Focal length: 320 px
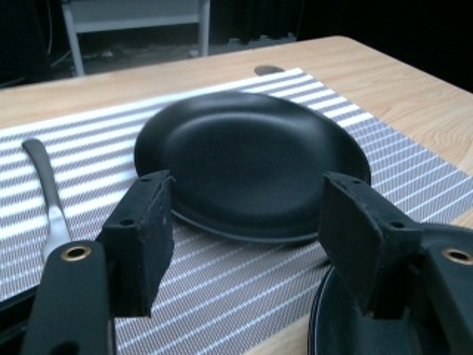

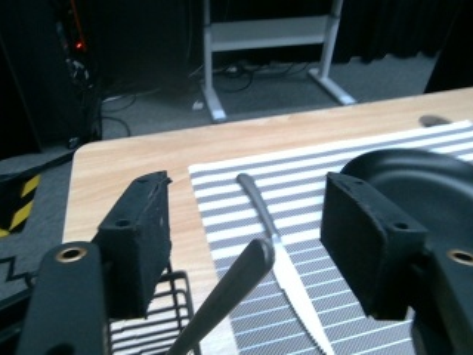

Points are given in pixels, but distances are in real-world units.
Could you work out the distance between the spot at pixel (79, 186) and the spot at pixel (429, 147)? 0.482 m
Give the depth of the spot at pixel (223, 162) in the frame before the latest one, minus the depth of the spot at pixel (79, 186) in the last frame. -0.085 m
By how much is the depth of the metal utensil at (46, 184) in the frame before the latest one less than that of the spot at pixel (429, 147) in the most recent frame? 0.211 m
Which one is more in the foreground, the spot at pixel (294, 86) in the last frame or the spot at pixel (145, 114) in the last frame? the spot at pixel (145, 114) in the last frame
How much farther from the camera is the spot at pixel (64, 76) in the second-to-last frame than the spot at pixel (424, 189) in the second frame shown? 1.235 m
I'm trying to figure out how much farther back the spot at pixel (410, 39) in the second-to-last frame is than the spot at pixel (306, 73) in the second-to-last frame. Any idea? 0.771 m
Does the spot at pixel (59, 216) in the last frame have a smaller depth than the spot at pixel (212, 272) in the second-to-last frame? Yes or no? no
